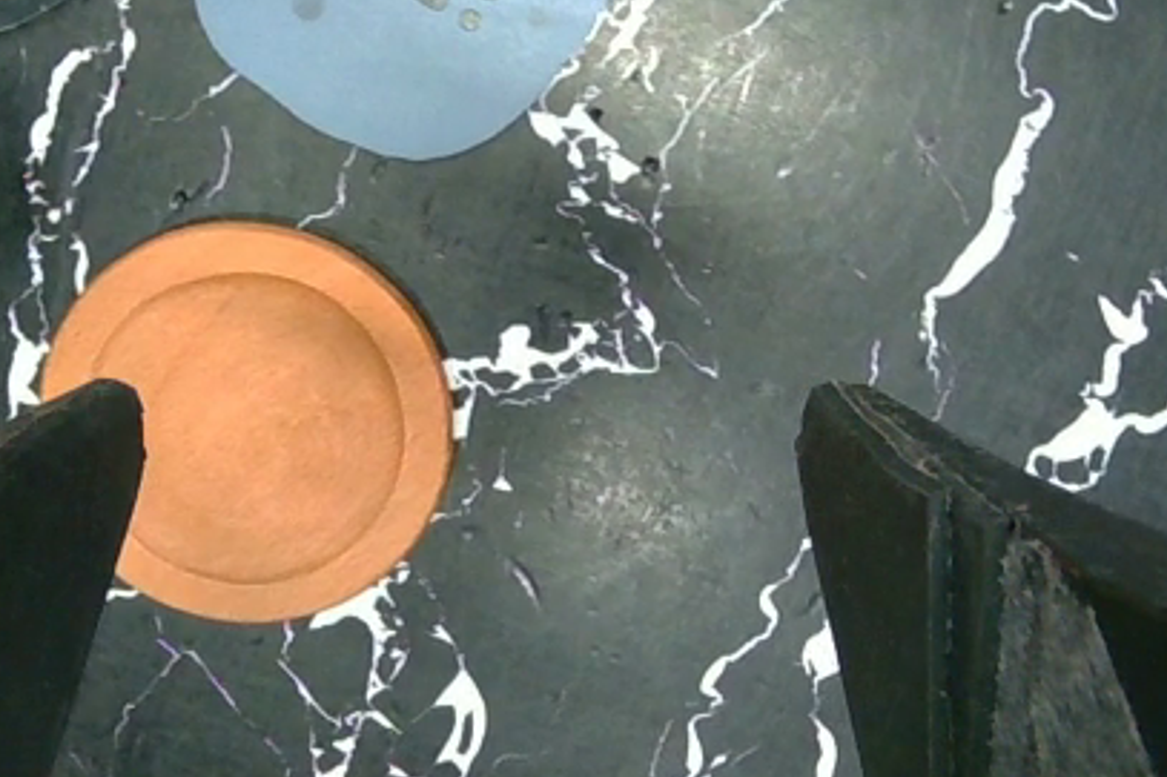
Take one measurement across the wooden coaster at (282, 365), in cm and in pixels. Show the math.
True span ≈ 8.8 cm
Edges: (182, 231), (337, 601)
Span in pixels = √((337 - 182)² + (601 - 231)²) = 401 px
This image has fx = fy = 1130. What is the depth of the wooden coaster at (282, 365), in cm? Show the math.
Distance = focal length × true span / span in pixels = 1130 × 8.8 / 401 = 24.8 cm
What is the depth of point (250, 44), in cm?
23.7
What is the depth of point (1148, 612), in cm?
7.1
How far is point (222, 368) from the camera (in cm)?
24.3
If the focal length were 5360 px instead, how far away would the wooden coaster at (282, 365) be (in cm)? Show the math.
Distance = focal length × true span / span in pixels = 5360 × 8.8 / 401 = 117.6 cm
